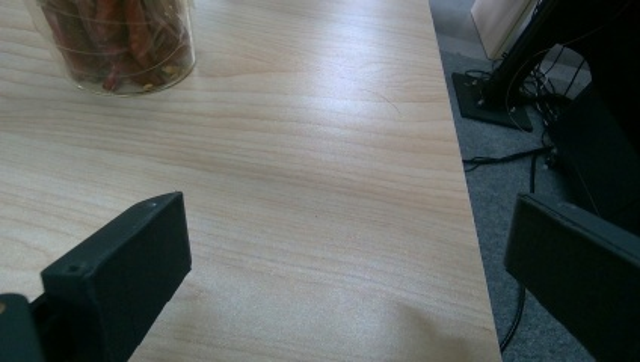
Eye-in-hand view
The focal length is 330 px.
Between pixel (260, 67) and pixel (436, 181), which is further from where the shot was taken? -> Looks like pixel (260, 67).
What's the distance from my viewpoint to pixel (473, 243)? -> Roughly 5.3 in from the viewpoint.
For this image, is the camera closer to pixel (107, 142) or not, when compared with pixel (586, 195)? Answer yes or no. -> Yes.
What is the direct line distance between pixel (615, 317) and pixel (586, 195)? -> Straight line: 47.6 in.
